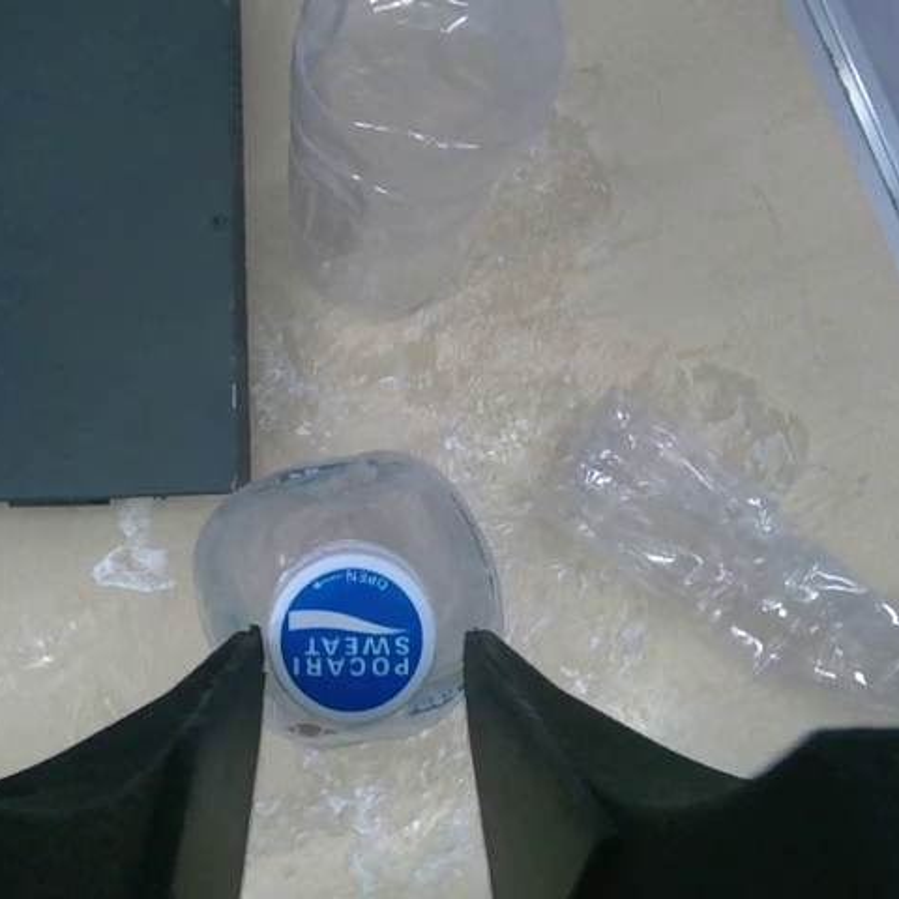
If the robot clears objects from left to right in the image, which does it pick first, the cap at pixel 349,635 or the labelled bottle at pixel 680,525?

The cap.

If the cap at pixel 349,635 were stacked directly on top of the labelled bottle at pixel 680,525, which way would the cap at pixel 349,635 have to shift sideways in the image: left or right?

Right.

